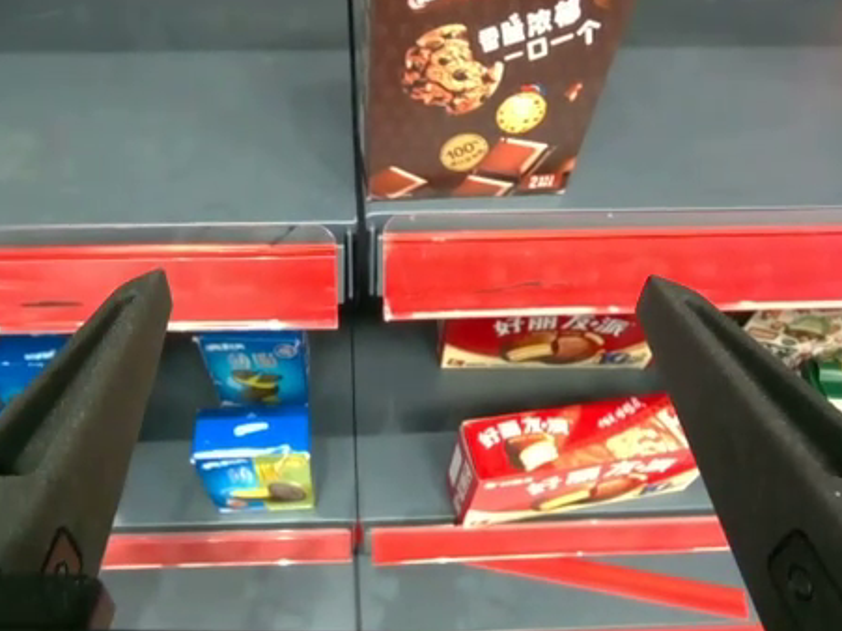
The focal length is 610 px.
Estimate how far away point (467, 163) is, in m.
0.249
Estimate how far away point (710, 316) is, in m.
0.108
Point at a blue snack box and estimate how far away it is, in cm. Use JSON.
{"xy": [249, 458], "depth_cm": 49.4}
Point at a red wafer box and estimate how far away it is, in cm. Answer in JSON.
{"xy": [544, 462], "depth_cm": 50.1}
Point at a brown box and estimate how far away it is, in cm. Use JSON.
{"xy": [486, 49], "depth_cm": 20.8}
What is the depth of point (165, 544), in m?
0.573
